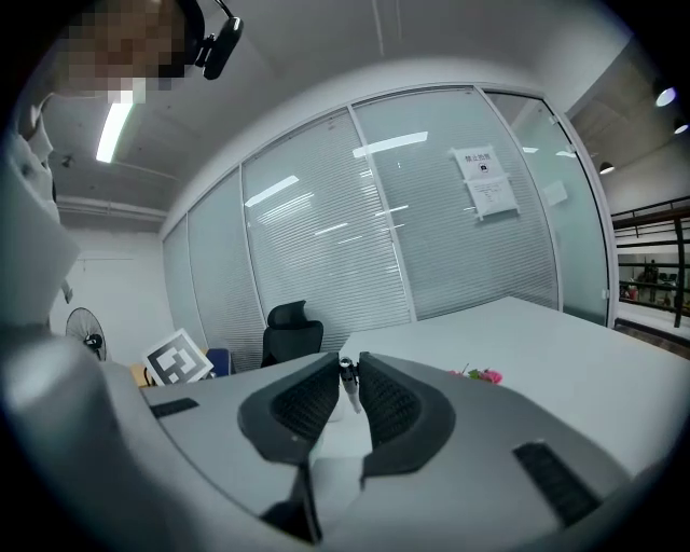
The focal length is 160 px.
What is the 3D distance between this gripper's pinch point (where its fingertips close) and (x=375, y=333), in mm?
830

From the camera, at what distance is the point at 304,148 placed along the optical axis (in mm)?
1045

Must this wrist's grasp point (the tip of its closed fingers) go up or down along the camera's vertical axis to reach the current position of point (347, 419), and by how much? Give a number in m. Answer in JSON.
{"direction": "down", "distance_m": 0.312}

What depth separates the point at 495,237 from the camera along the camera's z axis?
0.761 meters

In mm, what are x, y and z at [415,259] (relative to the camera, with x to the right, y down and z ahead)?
(383, -91, 898)

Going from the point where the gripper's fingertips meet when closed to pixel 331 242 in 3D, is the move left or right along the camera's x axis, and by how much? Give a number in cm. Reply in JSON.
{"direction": "left", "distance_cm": 10.4}

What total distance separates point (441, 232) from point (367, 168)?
0.609m

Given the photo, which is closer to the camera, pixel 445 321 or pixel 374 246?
pixel 445 321

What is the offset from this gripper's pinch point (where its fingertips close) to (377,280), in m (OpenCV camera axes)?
(0.178, -0.018, 0.846)

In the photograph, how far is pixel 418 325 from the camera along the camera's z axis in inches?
32.26

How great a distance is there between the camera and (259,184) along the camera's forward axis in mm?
1160

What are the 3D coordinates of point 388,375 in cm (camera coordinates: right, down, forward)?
(2.0, 5.1, 7.4)

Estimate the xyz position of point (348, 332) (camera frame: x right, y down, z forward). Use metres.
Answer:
(-0.002, 0.367, 1.003)

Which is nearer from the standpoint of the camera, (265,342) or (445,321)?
(445,321)

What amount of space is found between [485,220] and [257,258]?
1.599 meters

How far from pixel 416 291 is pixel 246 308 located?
132.8 cm

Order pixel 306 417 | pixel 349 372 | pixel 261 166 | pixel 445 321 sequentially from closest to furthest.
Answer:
pixel 306 417 < pixel 349 372 < pixel 445 321 < pixel 261 166

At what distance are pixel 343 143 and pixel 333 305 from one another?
3.683 feet

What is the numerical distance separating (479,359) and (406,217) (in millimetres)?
789

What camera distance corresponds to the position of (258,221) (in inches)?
45.98

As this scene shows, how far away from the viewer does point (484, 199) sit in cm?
75.4

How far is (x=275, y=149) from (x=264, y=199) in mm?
479

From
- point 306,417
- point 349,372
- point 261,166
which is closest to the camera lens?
point 306,417

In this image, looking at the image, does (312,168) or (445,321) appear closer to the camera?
(445,321)

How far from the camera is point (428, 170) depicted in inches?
33.18

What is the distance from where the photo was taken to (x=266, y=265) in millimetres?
1160

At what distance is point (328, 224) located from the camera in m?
1.016
